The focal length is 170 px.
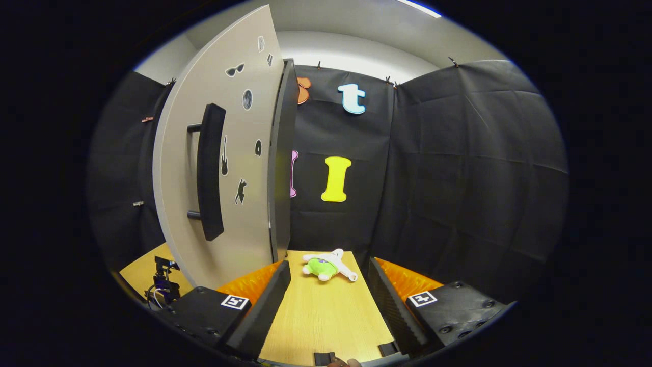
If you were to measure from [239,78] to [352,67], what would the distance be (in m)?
1.11

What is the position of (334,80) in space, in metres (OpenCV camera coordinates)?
(0.049, -0.790, 0.854)

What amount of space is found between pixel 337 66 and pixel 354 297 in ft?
4.88

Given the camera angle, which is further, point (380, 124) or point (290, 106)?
point (380, 124)

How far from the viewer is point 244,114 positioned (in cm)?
22.0

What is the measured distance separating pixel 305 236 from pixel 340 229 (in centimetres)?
23.3

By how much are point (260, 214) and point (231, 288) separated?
0.29 meters

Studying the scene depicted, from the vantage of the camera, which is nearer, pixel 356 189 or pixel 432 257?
pixel 432 257

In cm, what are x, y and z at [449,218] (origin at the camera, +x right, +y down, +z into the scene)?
(54.0, 15.4, 56.4)

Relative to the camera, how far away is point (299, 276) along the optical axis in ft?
1.99

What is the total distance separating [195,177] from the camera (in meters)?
0.13

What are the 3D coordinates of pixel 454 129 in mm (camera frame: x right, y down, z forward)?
(584, -299, 537)

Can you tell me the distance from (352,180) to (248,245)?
31.18 inches

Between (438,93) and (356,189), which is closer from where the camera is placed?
(438,93)

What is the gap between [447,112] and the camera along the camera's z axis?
557 millimetres

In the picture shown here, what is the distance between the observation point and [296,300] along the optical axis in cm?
44.7

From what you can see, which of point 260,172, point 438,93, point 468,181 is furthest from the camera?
point 438,93

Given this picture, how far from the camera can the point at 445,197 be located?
599 mm

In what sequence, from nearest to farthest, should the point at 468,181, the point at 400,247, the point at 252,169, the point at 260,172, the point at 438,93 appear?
the point at 252,169 → the point at 260,172 → the point at 468,181 → the point at 438,93 → the point at 400,247

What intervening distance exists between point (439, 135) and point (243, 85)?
32.17 inches

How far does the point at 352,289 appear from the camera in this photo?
539mm

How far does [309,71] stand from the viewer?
2.679 feet

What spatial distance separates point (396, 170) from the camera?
926 millimetres
